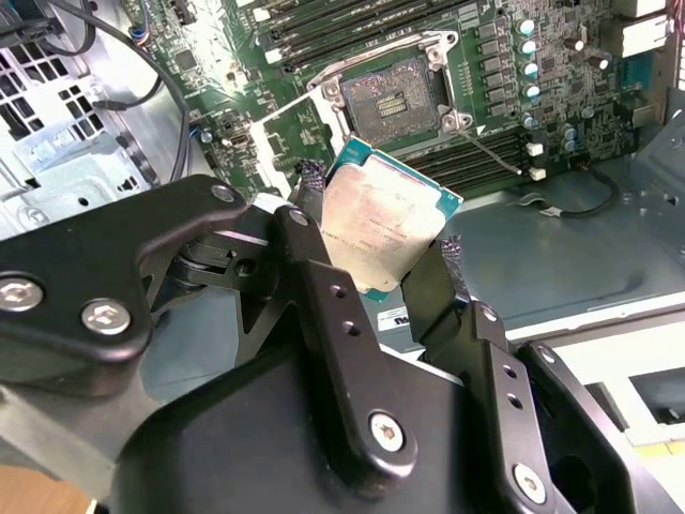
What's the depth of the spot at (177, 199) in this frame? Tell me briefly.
Roughly 0.093 m.

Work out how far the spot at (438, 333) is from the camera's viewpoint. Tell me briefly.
It's about 0.120 m away.

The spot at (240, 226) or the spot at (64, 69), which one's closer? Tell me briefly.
Closer: the spot at (240, 226)

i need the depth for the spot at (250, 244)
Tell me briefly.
It's about 0.105 m away.

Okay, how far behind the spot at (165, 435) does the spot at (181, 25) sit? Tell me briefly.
The spot at (181, 25) sits 0.215 m further back.

